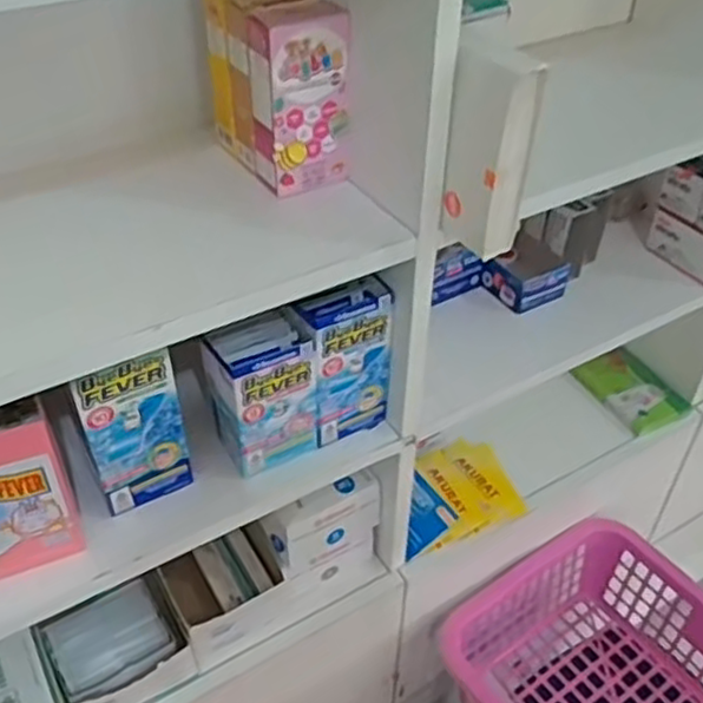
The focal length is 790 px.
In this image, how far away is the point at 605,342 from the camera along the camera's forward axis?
1.031 meters

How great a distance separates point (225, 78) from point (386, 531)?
0.479m

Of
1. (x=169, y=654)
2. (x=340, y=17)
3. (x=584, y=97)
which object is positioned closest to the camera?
(x=340, y=17)

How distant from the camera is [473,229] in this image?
1.861ft

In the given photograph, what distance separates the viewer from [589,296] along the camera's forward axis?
1.019 metres

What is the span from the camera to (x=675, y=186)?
35.98 inches

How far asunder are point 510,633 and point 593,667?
11.2 centimetres

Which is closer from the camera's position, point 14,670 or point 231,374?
point 231,374

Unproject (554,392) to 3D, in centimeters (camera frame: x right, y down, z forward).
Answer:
(28.5, 5.7, 110.9)

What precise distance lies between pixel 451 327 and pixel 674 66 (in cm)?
43.5

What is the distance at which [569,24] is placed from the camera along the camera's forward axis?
103.3 cm

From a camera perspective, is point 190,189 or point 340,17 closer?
point 340,17

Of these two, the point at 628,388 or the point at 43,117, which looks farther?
the point at 628,388

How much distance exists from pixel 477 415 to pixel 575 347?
0.613 ft

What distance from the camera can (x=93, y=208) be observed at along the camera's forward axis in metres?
0.662

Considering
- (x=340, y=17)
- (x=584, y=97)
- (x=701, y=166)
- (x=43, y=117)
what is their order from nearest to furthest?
(x=340, y=17) → (x=43, y=117) → (x=701, y=166) → (x=584, y=97)

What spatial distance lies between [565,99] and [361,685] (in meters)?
0.838

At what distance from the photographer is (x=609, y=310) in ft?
3.315

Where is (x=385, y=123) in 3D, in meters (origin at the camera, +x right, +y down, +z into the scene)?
(0.024, -0.165, 0.574)

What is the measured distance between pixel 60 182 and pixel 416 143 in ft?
1.033

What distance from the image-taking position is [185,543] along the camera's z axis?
688 millimetres

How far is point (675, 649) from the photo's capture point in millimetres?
1004

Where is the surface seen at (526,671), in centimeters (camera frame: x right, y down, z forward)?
(22.6, 41.4, 102.2)
